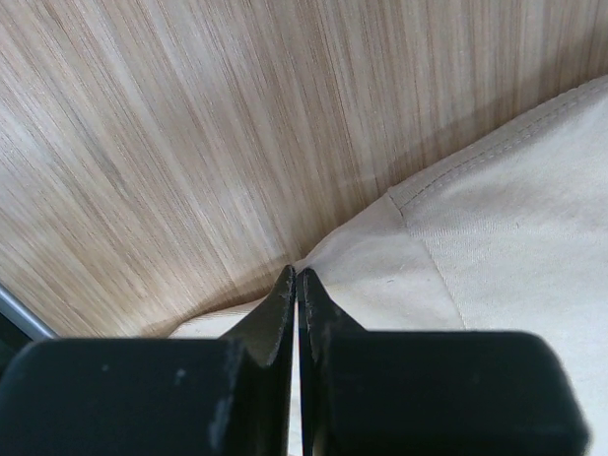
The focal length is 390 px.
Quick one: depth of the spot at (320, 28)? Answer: Close to 10.6 centimeters.
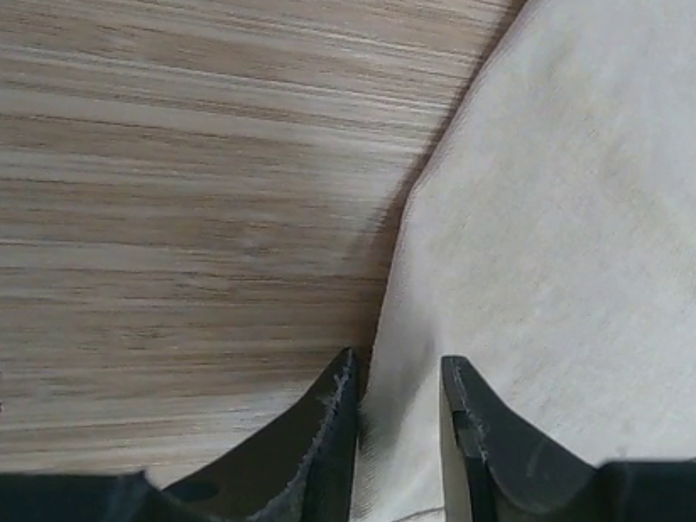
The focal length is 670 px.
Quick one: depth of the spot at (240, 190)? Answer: Close to 13.4 centimeters.
